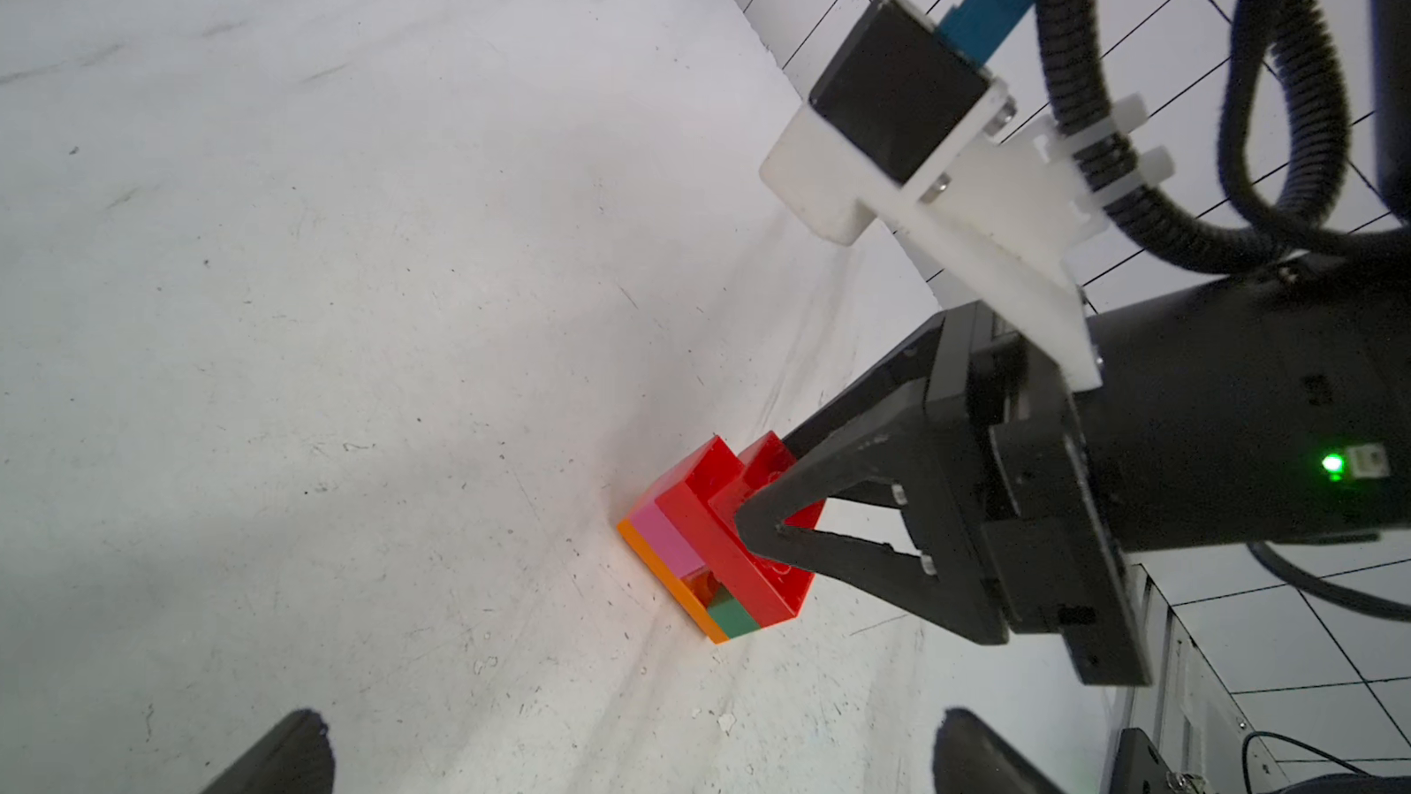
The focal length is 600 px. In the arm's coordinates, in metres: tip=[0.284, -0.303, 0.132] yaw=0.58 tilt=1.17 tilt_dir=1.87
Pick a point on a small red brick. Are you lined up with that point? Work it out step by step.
Small red brick: at (759, 462)
Where the gripper would land if lowered straight down: (415, 788)
Gap right in the picture ~ 0.084 m
Gap up in the picture ~ 0.093 m
Picture right, in the arm's axes = (cos(yaw), sin(yaw)) = (cos(0.58), sin(0.58)) = (0.836, 0.548)
Picture up, in the arm's axes = (-sin(yaw), cos(yaw)) = (-0.548, 0.836)
Move = gap right * picture right + gap up * picture up = 0.084 * (0.836, 0.548) + 0.093 * (-0.548, 0.836) = (0.019, 0.124) m
New position = tip + move = (0.284, -0.303) + (0.019, 0.124) = (0.303, -0.179) m
Distance to move = sqrt(0.019**2 + 0.124**2) = 0.125 m
Lined up (within 0.02 m)? 0.125 >= 0.02, so no
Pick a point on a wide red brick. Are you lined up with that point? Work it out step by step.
Wide red brick: at (705, 529)
Where the gripper would land if lowered straight down: (415, 788)
Gap right in the picture ~ 0.078 m
Gap up in the picture ~ 0.077 m
Picture right, in the arm's axes = (cos(yaw), sin(yaw)) = (cos(0.58), sin(0.58)) = (0.836, 0.548)
Picture up, in the arm's axes = (-sin(yaw), cos(yaw)) = (-0.548, 0.836)
Move = gap right * picture right + gap up * picture up = 0.078 * (0.836, 0.548) + 0.077 * (-0.548, 0.836) = (0.023, 0.107) m
New position = tip + move = (0.284, -0.303) + (0.023, 0.107) = (0.307, -0.196) m
Distance to move = sqrt(0.023**2 + 0.107**2) = 0.109 m
Lined up (within 0.02 m)? 0.109 >= 0.02, so no
